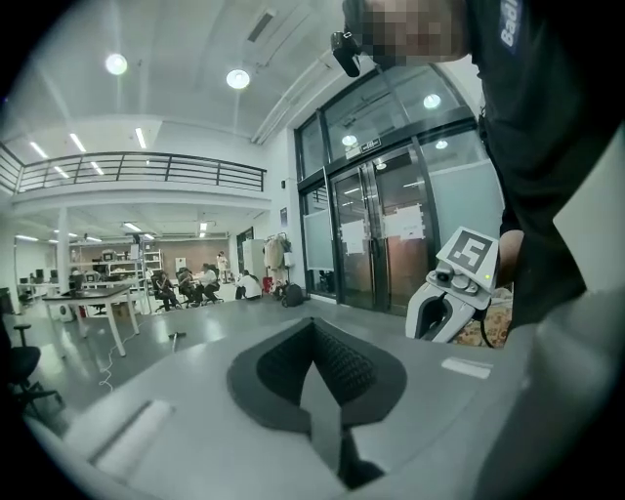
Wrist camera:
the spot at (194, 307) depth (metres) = 2.90
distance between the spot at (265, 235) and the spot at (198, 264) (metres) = 4.94
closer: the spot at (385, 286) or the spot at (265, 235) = spot at (385, 286)
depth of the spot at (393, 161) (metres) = 1.88
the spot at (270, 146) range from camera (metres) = 4.06
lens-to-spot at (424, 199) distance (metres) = 1.63
